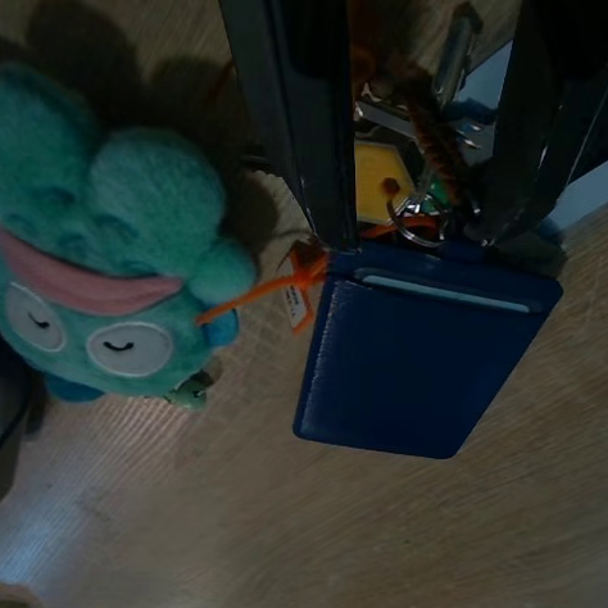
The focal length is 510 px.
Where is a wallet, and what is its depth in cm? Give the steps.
Location: (414, 359)
Edges: (313, 334), (510, 374)
Size in pixels = sqrt((510 - 313)**2 + (374 - 334)**2) = 201 px
Real size ~ 6.8 cm
Distance from the camera = focal length * real size / size in pixels = 510 * 6.8 / 201 = 17.3 cm
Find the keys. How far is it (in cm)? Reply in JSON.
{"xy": [409, 184], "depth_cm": 13.4}
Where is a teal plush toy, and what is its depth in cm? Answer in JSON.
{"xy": [108, 261], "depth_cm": 12.7}
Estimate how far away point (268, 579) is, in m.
0.31
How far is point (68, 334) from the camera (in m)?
0.14
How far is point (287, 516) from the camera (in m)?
0.26
